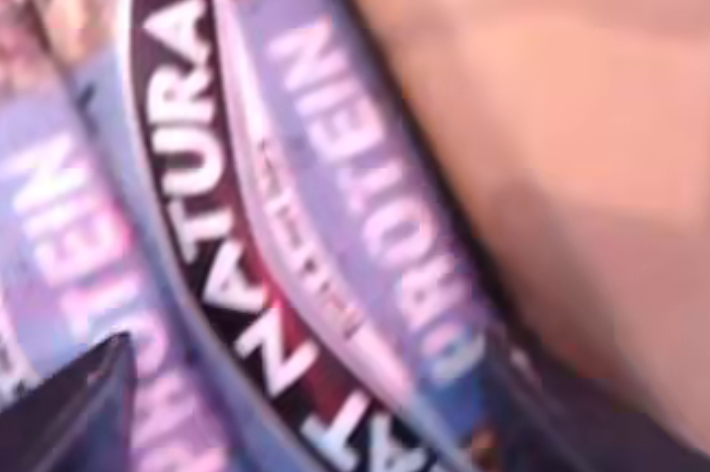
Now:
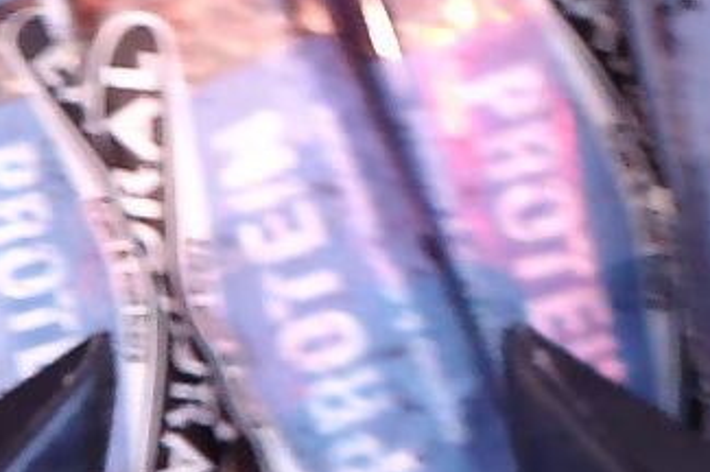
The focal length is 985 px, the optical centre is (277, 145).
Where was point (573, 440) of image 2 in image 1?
on the gripper
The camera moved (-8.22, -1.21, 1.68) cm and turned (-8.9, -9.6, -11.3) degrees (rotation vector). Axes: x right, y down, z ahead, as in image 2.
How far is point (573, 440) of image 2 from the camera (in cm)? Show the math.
Same point in image 1: it moves with the camera, so can't triangulate
Depth ≈ 10.6 cm
